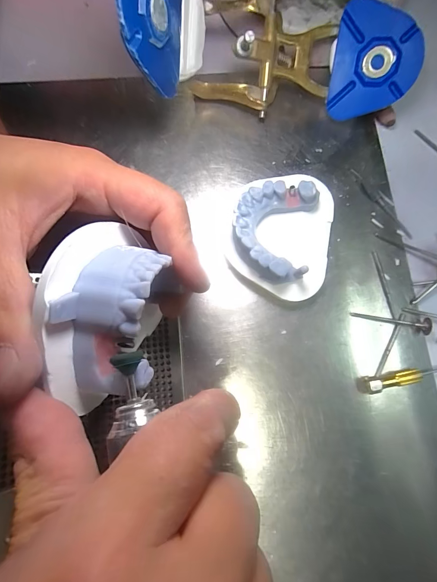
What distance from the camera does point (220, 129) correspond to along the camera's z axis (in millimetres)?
213

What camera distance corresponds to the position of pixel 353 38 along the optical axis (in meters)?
0.183

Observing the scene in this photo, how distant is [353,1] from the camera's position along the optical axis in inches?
6.93

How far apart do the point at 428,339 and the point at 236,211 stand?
0.144m

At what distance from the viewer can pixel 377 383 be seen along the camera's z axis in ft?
0.584

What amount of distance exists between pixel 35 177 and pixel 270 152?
0.151 m

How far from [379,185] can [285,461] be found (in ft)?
0.738

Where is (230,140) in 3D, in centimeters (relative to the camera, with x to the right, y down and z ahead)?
(0.8, -10.6, 21.1)

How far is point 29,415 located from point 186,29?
0.664 ft

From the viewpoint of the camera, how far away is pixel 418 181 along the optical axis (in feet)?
0.690

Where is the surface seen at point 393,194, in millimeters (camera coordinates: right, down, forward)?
(122, -68, 207)

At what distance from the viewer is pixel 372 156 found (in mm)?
211

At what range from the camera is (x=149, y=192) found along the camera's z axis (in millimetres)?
124

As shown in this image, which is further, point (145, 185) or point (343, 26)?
point (343, 26)

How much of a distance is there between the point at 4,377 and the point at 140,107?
0.206 m

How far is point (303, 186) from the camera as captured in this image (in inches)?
6.86

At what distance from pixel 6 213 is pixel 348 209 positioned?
19.1cm

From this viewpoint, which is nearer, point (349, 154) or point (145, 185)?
point (145, 185)

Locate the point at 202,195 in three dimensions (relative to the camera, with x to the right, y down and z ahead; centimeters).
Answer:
(-1.1, -6.5, 20.5)

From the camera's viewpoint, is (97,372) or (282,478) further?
(282,478)

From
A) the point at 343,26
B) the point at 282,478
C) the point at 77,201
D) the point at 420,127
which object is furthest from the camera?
the point at 282,478

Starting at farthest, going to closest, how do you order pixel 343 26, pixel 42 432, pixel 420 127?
pixel 420 127
pixel 343 26
pixel 42 432

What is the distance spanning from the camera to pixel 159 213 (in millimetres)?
125
